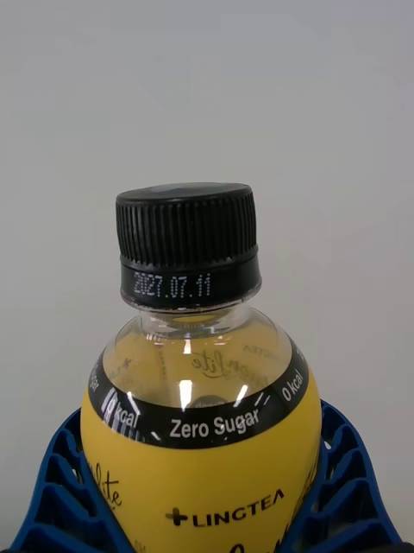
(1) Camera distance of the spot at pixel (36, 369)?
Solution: 276 millimeters.
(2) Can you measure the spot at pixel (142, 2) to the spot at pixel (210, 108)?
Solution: 77 millimeters.
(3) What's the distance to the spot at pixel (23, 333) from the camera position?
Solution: 269 millimeters.
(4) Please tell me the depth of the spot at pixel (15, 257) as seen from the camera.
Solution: 256 millimeters.
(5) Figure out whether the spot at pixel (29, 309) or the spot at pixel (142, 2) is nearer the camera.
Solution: The spot at pixel (142, 2).
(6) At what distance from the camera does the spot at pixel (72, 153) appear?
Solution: 238 millimeters.
